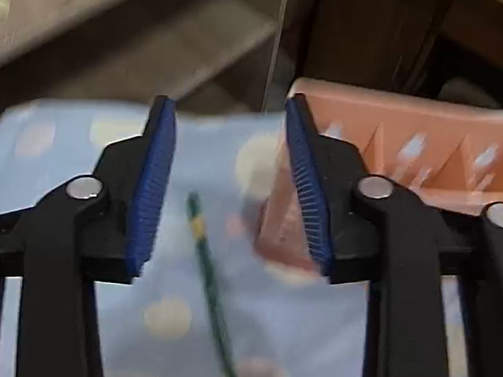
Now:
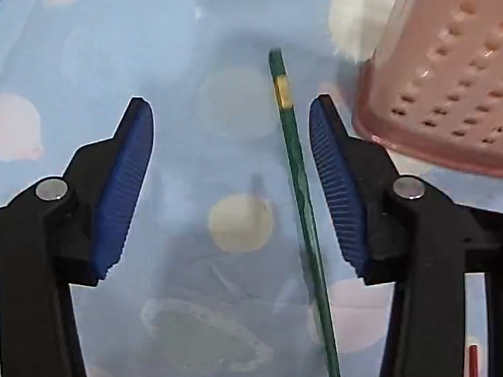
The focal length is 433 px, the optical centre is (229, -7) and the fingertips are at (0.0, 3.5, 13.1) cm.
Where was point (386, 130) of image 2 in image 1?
[277, 253]
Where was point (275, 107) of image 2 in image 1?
[191, 239]
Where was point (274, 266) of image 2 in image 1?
[193, 349]
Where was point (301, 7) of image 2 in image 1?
[213, 160]
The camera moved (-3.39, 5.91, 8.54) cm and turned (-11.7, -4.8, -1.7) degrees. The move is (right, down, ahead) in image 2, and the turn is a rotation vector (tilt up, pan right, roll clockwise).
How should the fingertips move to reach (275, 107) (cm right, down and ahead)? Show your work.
Same point in image 1: (191, 239)
Lens distortion: too large to triangulate
Estimated depth: about 24.6 cm
Right of the camera: about 2.7 cm
Down from the camera: about 6.7 cm
From the fingertips = (right, down, depth) - fingertips = (2.7, 6.7, 24.6) - (0.0, 3.5, 13.1) = (2.7, 3.2, 11.5) cm
Would the fingertips close on that exact spot? no
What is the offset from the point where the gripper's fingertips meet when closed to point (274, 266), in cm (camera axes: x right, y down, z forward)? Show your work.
Same point in image 1: (193, 349)
Lens distortion: too large to triangulate
Estimated depth: about 19.0 cm
Right of the camera: about 2.3 cm
Down from the camera: about 14.1 cm
From the fingertips = (right, down, depth) - fingertips = (2.3, 14.1, 19.0) - (0.0, 3.5, 13.1) = (2.3, 10.6, 5.9) cm
Would the fingertips close on that exact spot? no
